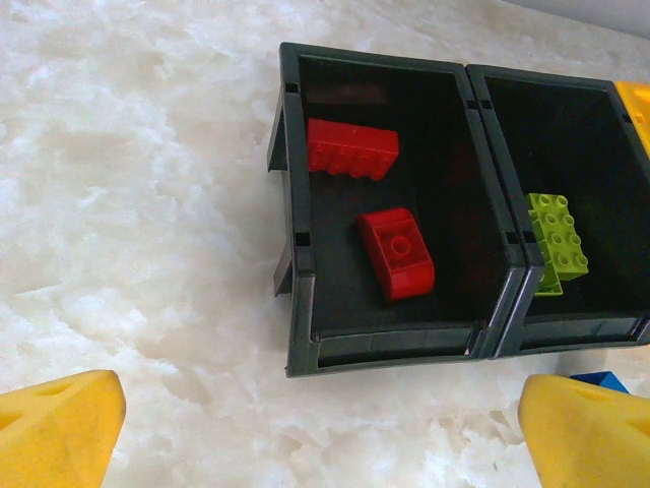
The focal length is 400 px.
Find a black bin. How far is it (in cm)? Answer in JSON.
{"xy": [443, 178], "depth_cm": 26.6}
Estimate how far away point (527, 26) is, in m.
0.427
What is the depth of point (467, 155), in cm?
23.8
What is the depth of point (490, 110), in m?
0.244
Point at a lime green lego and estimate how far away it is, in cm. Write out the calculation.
Pixel: (559, 241)
Edges: (554, 195), (561, 279)
Size in pixels = √((561 - 554)² + (279 - 195)²) = 84 px
Real size ≈ 6.5 cm
Depth = focal length × real size / size in pixels = 400 × 6.5 / 84 = 31.0 cm
